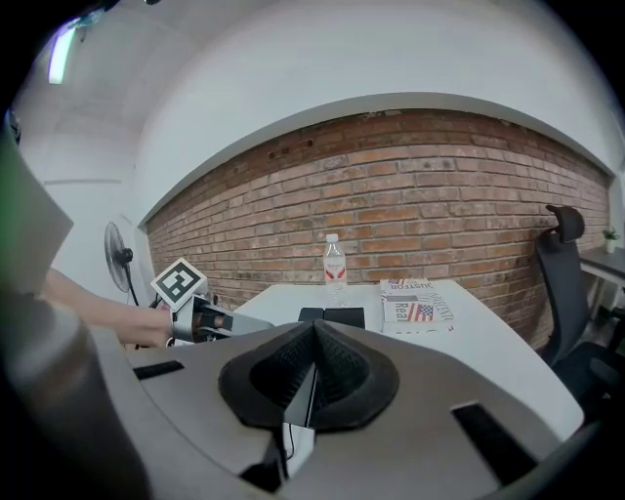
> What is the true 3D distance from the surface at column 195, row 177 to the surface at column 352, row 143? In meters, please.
Approx. 0.920 m.
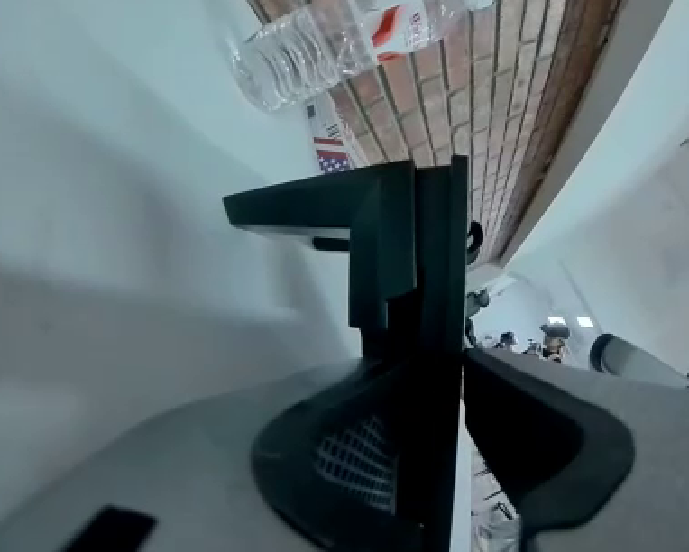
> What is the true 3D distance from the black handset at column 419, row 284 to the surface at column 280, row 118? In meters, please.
Approx. 0.246 m.
